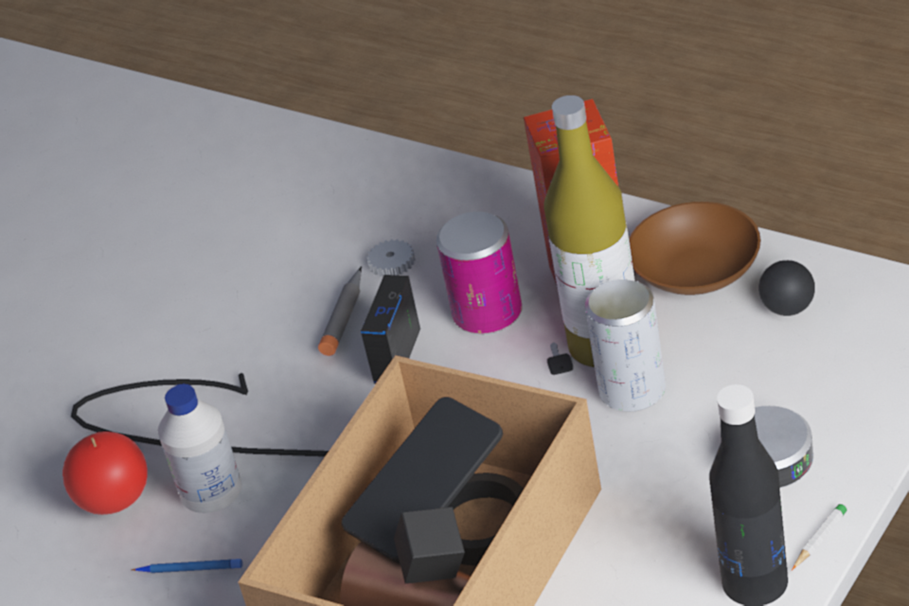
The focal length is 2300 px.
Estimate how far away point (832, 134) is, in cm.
383.5
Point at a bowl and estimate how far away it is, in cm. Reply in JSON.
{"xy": [694, 247], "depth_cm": 241.7}
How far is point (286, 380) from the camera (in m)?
2.37
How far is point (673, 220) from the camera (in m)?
2.43
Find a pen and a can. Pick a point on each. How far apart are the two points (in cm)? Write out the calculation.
Pen: at (191, 565), depth ~ 218.2 cm
Can: at (625, 345), depth ~ 219.1 cm
Difference across the image ~ 46.2 cm
Depth difference = 219.1 - 218.2 = 0.9 cm
Straight-line distance = sqrt(difference across the image**2 + depth difference**2) = sqrt(46.2**2 + 0.9**2) = 46.2 cm
